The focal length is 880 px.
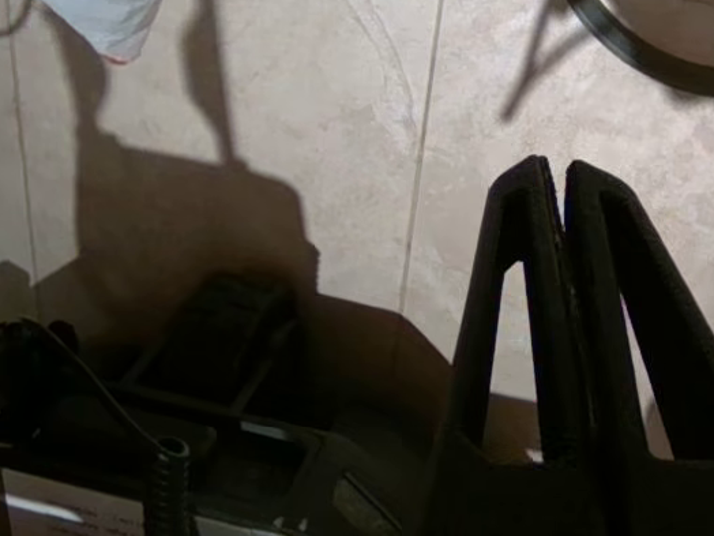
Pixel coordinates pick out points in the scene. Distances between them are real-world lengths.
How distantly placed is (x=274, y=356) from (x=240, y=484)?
151 millimetres

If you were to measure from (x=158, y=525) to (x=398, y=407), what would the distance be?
297mm

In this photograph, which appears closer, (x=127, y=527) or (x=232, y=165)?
(x=127, y=527)

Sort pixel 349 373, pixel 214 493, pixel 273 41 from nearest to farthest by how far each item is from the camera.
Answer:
pixel 214 493
pixel 273 41
pixel 349 373

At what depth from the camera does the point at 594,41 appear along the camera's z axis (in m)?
0.529

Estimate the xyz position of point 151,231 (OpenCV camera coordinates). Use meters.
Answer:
(-0.155, -0.030, 0.709)

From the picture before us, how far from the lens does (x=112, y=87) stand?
65.6 centimetres

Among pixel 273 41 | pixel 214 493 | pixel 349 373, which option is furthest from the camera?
pixel 349 373

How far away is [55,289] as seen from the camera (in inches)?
30.17

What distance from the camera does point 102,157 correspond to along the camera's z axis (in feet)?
2.259

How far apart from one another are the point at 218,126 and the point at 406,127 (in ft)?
0.455

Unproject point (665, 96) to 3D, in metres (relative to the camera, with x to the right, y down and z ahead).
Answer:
(0.194, -0.109, 0.532)

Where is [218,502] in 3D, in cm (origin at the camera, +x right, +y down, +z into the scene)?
(-6.9, 11.9, 47.4)

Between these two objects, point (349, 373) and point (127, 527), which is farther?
point (349, 373)

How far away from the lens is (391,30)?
22.36 inches

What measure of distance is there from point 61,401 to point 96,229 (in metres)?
0.230

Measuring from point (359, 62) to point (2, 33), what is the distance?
10.37 inches

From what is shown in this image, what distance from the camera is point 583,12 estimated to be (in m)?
0.515

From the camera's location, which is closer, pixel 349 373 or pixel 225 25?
pixel 225 25

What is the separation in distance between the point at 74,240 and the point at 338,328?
221 mm

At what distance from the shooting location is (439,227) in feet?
2.063

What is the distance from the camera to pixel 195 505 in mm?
471

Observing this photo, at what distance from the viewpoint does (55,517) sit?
498 millimetres
